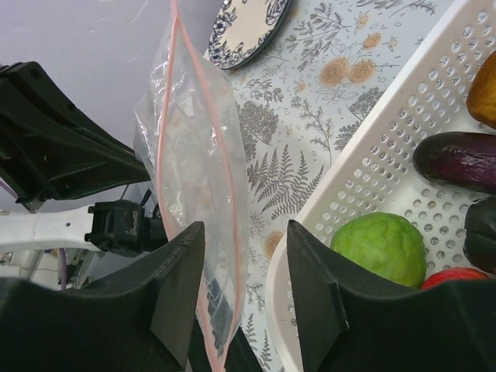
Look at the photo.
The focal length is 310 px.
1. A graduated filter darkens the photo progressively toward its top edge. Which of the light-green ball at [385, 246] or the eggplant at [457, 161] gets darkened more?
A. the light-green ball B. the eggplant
B
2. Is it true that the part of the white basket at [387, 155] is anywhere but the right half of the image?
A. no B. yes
A
